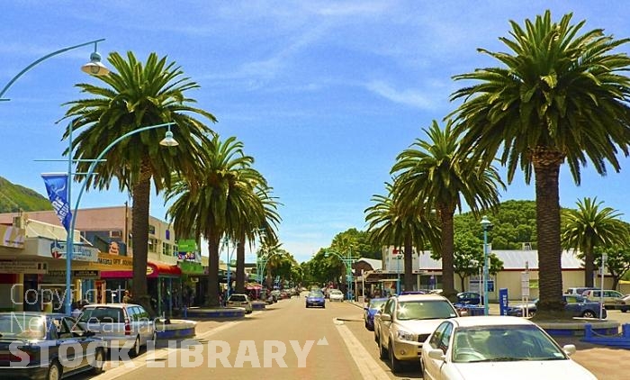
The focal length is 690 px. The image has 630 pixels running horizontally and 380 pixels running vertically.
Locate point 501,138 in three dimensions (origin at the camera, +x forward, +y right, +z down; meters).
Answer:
(26.50, 7.15, -1.98)

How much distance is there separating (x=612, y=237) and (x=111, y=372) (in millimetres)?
52207

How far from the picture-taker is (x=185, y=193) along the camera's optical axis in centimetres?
4869

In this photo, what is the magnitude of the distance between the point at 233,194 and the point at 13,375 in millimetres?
35816

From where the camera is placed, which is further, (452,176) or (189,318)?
(189,318)

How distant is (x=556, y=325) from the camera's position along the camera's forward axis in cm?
2459

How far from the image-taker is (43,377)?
509 inches

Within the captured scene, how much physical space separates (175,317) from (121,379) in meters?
33.4

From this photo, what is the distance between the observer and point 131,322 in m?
19.6

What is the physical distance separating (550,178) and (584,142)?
187 centimetres

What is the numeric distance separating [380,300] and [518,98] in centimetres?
1155

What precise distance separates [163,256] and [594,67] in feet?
150

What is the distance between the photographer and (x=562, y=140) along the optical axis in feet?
80.3

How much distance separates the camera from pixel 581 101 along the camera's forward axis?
24750 millimetres

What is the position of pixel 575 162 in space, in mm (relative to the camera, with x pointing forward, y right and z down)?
(26906, 10135, -1068)

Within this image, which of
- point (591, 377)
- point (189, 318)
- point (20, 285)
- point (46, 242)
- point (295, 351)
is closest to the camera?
point (591, 377)

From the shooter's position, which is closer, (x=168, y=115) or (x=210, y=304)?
(x=168, y=115)

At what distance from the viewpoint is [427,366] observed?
10836 millimetres

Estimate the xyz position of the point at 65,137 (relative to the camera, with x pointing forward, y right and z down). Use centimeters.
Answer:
(3103, -1120, -236)

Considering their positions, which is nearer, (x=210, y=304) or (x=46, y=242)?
(x=46, y=242)

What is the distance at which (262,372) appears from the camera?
1612 centimetres

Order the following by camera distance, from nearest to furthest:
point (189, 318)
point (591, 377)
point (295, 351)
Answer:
1. point (591, 377)
2. point (295, 351)
3. point (189, 318)

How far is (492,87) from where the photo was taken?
26.9 m
